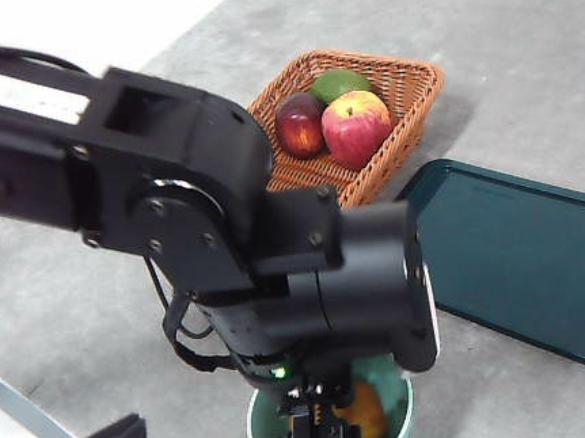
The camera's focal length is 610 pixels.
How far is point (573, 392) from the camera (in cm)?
45.2
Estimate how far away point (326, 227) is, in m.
0.26
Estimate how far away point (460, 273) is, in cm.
53.8
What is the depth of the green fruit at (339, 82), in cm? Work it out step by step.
Real size ≈ 5.7 cm
Endpoints: (312, 91), (362, 76)
Size in the image = sqrt((362 - 312)^2 + (91 - 76)^2) = 52 px
Depth = focal length * real size / size in the image = 610 * 5.7 / 52 = 66.9 cm
